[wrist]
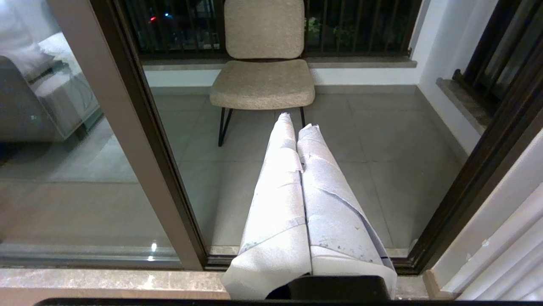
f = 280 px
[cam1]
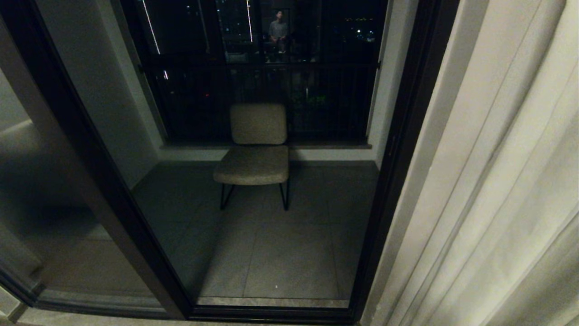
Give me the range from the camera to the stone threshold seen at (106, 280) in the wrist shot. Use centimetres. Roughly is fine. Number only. 116
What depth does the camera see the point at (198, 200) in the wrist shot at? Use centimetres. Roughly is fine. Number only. 152
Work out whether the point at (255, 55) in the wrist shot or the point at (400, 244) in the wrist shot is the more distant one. point at (255, 55) in the wrist shot
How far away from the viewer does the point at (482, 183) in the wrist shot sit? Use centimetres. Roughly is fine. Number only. 72
